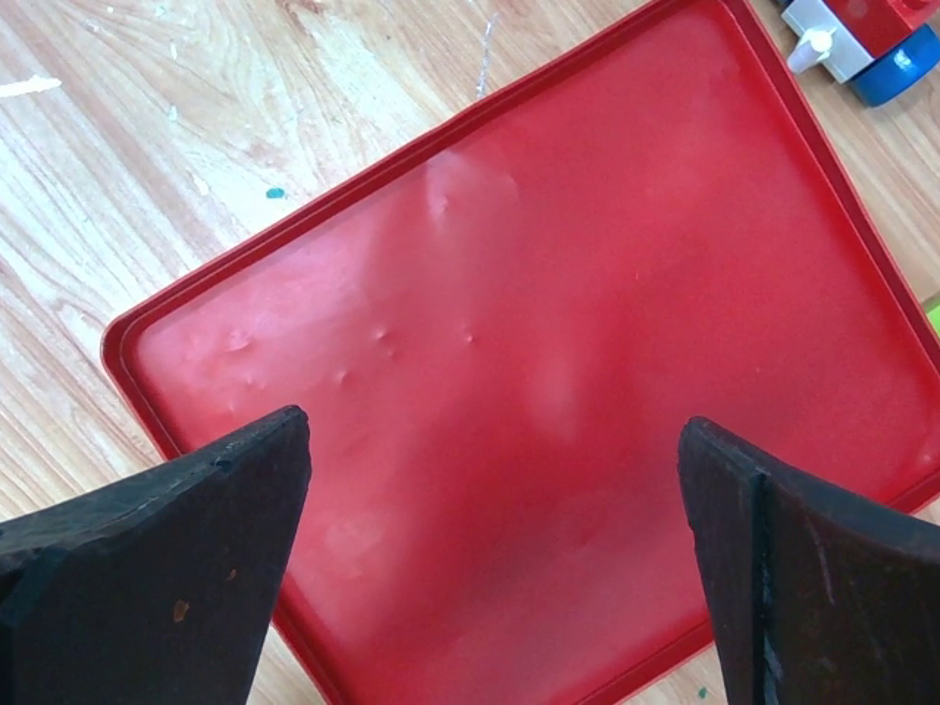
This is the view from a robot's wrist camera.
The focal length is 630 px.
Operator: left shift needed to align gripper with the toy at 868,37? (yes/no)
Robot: no
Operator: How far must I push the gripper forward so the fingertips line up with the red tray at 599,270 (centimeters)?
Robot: I'd say 8.1 cm.
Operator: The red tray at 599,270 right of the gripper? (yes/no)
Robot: yes
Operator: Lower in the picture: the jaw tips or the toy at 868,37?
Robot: The jaw tips are lower in the picture.
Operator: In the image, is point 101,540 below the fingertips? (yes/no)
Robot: Yes.
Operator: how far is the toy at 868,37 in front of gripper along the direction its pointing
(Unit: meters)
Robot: 0.119 m or so.
